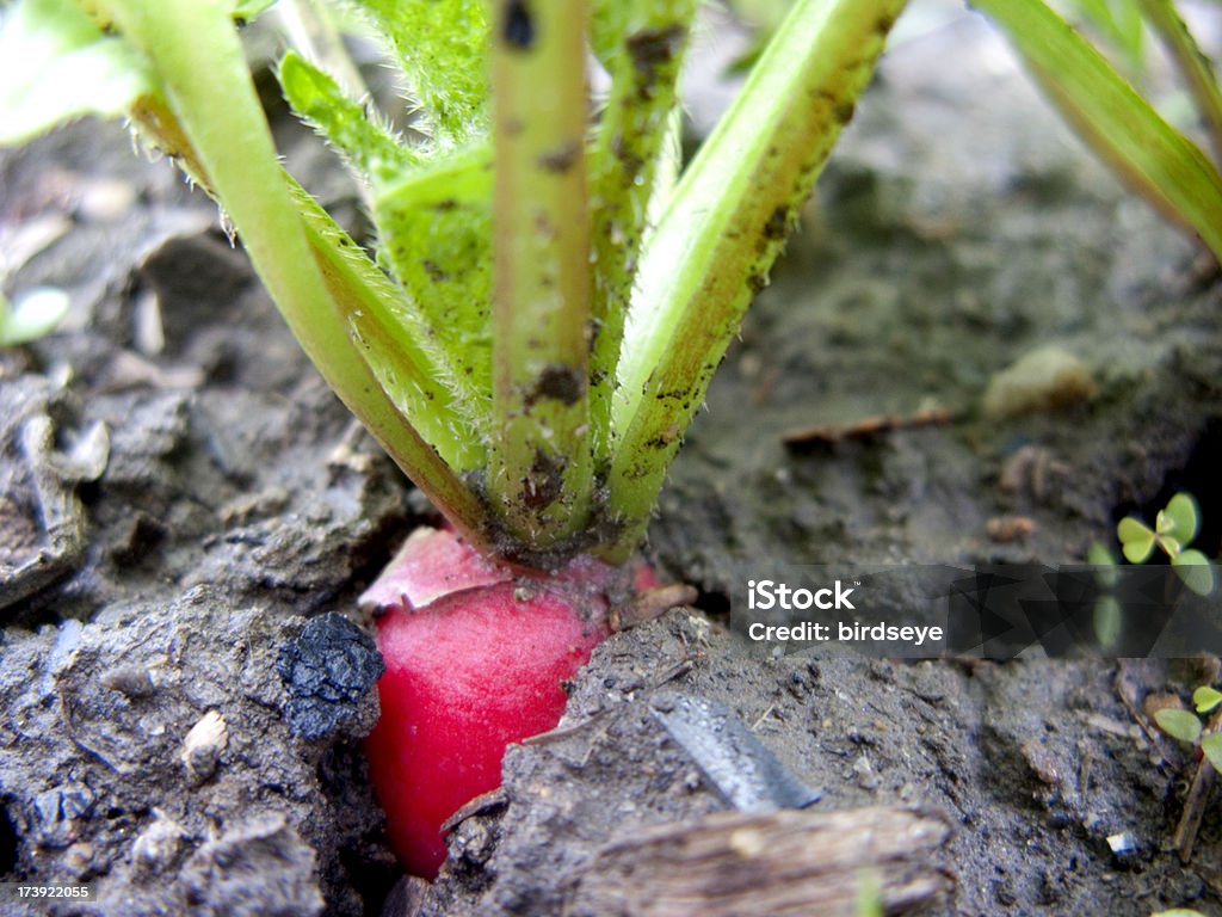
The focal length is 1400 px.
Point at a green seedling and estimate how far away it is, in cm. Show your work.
Position in the image: (1140, 552)
Edges: (1093, 613), (1198, 512)
Size in pixels = √((1198 − 1093)² + (613 − 512)²) = 146 px
Actual size ≈ 1.3 cm
Depth = focal length × actual size / size in pixels = 1400 × 1.3 / 146 = 12.5 cm
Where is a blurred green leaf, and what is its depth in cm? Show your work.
Position in the image: (343, 121)
Edges: (281, 62), (401, 176)
Size in pixels = √((401 − 281)² + (176 − 62)²) = 166 px
Actual size ≈ 1.3 cm
Depth = focal length × actual size / size in pixels = 1400 × 1.3 / 166 = 11.0 cm
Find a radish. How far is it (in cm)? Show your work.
Position in the image: (469, 676)
Edges: (392, 845), (579, 559)
Size in pixels = √((579 − 392)² + (845 − 559)²) = 342 px
Actual size ≈ 3.0 cm
Depth = focal length × actual size / size in pixels = 1400 × 3.0 / 342 = 12.3 cm
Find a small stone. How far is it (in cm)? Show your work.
Position in the image: (327, 675)
Edges: (307, 737), (346, 617)
Size in pixels = √((346 − 307)² + (737 − 617)²) = 126 px
Actual size ≈ 1.1 cm
Depth = focal length × actual size / size in pixels = 1400 × 1.1 / 126 = 12.2 cm
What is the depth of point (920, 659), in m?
0.13
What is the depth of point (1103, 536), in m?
0.14
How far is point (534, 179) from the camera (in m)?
0.10
